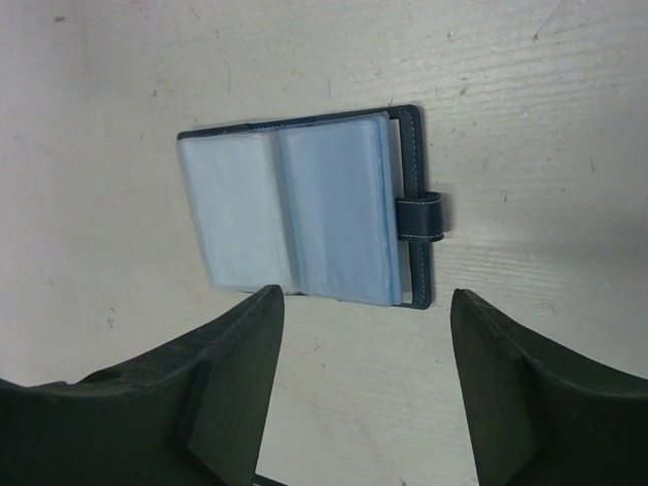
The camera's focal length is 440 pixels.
the strap width across: 0.9 inches.
the wallet depth (from camera): 9.4 inches.
